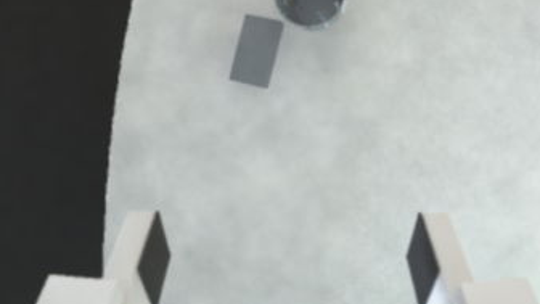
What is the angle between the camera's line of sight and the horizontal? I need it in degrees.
75°
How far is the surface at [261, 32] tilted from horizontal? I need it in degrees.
0°
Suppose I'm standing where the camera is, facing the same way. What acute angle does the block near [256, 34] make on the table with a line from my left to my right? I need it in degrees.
76°
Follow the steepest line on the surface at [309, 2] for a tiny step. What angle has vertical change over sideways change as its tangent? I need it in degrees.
1°
